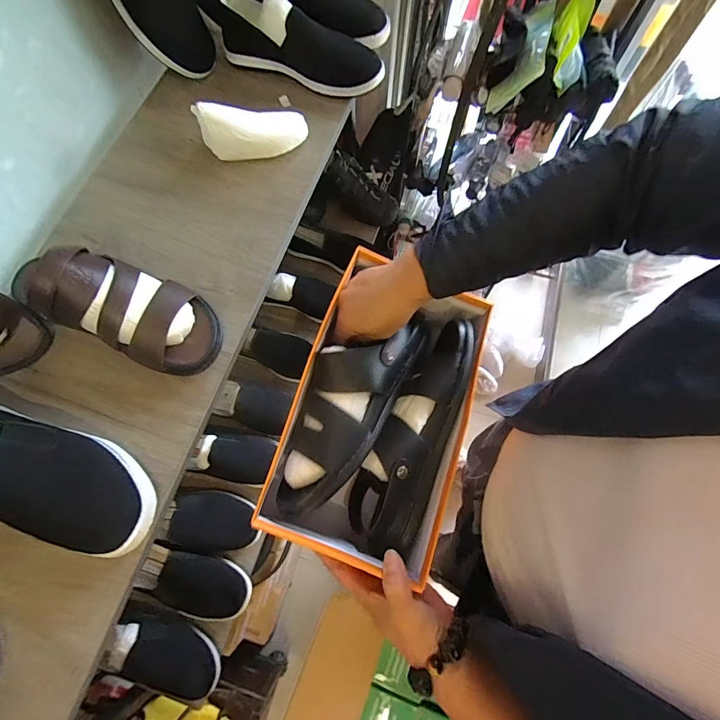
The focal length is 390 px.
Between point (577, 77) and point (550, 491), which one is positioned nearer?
point (550, 491)

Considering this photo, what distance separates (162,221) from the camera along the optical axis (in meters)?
0.516

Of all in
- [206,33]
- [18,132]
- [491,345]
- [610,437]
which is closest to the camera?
[610,437]

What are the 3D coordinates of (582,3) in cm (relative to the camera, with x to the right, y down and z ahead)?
(40.9, -65.7, 71.7)

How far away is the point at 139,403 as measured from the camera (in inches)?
17.05

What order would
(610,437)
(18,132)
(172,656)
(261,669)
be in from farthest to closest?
(261,669) → (172,656) → (18,132) → (610,437)

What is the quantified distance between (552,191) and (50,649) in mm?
603

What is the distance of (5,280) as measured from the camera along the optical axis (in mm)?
506

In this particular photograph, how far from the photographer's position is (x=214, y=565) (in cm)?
70.7

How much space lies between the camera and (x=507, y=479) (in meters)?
0.375

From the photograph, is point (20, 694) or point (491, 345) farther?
point (491, 345)

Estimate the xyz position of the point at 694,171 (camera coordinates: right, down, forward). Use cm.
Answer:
(21.2, -12.0, 24.7)

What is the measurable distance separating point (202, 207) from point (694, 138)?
20.16 inches

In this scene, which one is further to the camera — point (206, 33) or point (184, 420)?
point (206, 33)

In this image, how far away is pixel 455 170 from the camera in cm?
98.0

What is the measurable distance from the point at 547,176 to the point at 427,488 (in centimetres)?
31.8

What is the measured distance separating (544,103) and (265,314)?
70.3 cm

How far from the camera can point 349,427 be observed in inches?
15.44

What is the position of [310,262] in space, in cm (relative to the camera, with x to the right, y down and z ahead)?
(-12.2, -23.7, 95.4)

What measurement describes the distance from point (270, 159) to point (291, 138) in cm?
4.2

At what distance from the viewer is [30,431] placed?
369 millimetres

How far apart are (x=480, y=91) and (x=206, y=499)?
963 mm

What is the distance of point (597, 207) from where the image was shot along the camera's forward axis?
1.023 ft
